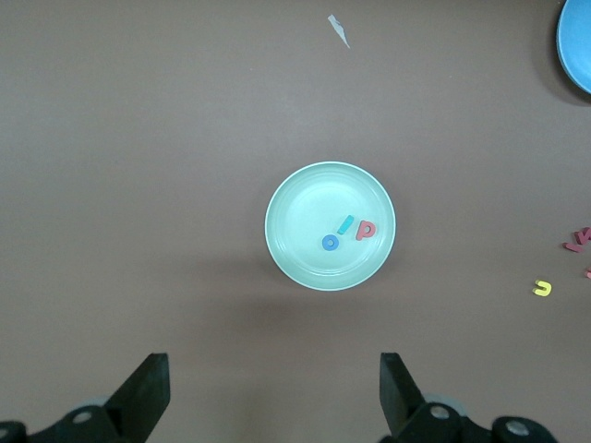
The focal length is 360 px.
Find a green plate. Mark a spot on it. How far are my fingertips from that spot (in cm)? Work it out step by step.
Where the fingertips would meet: pixel (275, 360), depth ≈ 16.4 cm
Green plate: pixel (310, 205), depth ≈ 55.5 cm
Forward = object depth − fingertip depth = 55.5 − 16.4 = 39.1 cm
Right of the fingertips ≈ 2.9 cm
Down from the fingertips ≈ -9.3 cm
Distance = √(forward² + right² + down²) = √(39.1² + 2.9² + (-9.3)²) = 40.3 cm
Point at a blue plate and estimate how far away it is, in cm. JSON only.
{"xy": [573, 34], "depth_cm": 52.7}
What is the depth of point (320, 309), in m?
0.583
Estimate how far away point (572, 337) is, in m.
0.592
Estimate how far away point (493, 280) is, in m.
0.579
